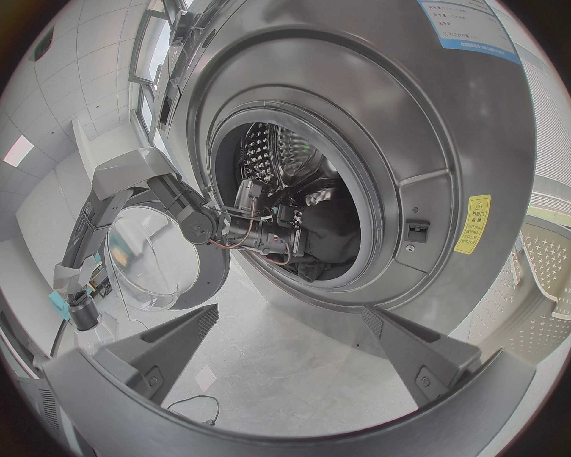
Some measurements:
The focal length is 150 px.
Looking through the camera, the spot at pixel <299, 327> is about 52 centimeters away.
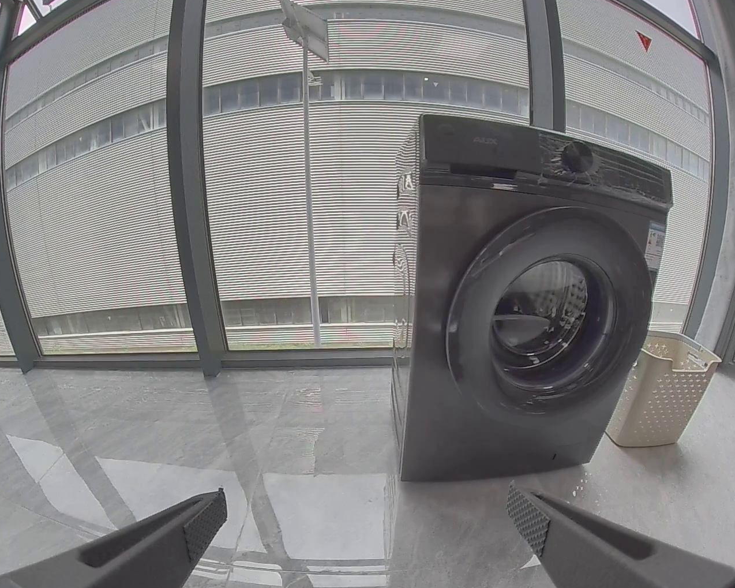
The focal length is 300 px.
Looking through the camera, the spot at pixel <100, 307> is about 127 centimeters away.
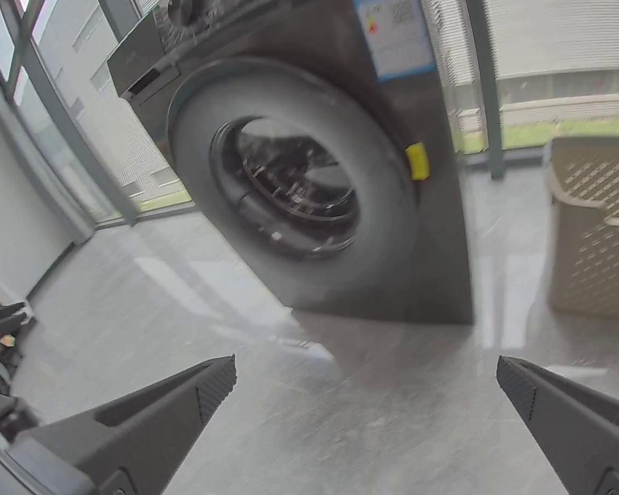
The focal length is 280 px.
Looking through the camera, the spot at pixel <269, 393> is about 74 centimeters away.
